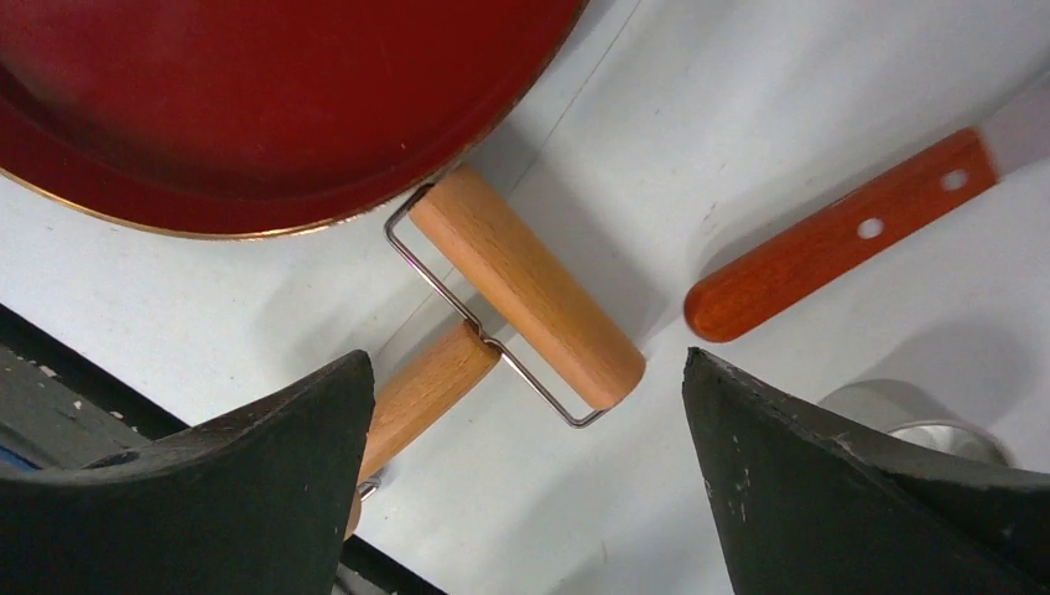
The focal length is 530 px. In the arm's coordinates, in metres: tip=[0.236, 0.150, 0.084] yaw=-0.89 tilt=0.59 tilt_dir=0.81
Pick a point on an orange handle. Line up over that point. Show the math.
Orange handle: at (854, 228)
Spot straight below the gripper: (538, 309)
Gap right in the picture ≈ 0.111 m
Gap up in the picture ≈ 0.029 m
Picture right, in the arm's axes = (cos(yaw), sin(yaw)) = (cos(-0.89), sin(-0.89)) = (0.629, -0.777)
Picture up, in the arm's axes = (-sin(yaw), cos(yaw)) = (0.777, 0.629)
Move = gap right * picture right + gap up * picture up = 0.111 * (0.629, -0.777) + 0.029 * (0.777, 0.629) = (0.092, -0.068) m
Target = tip + move = (0.236, 0.150) + (0.092, -0.068) = (0.328, 0.082) m
Length of the move = sqrt(0.092^2 + (-0.068)^2) = 0.114 m
Lined up to begin with (within 0.02 m)? 0.114 >= 0.02, so no
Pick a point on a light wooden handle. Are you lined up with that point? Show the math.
Light wooden handle: at (464, 217)
Spot straight below the gripper: (538, 309)
Gap right in the picture ≈ -0.026 m
Gap up in the picture ≈ 0.034 m
Picture right, in the arm's axes = (cos(yaw), sin(yaw)) = (cos(-0.89), sin(-0.89)) = (0.629, -0.777)
Picture up, in the arm's axes = (-sin(yaw), cos(yaw)) = (0.777, 0.629)
Move = gap right * picture right + gap up * picture up = -0.026 * (0.629, -0.777) + 0.034 * (0.777, 0.629) = (0.010, 0.042) m
Target = tip + move = (0.236, 0.150) + (0.010, 0.042) = (0.246, 0.192) m
Length of the move = sqrt(0.010^2 + 0.042^2) = 0.043 m
Lined up (within 0.02 m)? 0.043 >= 0.02, so no
